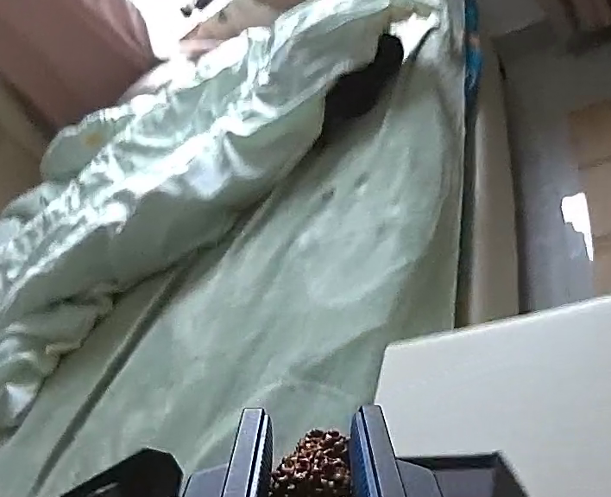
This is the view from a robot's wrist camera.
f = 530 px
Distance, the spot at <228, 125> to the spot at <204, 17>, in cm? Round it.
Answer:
Around 124 cm.
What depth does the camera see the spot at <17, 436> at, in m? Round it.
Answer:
Around 0.67 m.
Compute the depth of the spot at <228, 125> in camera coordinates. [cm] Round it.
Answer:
Around 78 cm.
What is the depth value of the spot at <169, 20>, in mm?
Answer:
Around 2093 mm.
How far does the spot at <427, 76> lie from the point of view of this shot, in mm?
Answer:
Around 749 mm.
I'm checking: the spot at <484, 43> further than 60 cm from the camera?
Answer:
Yes.
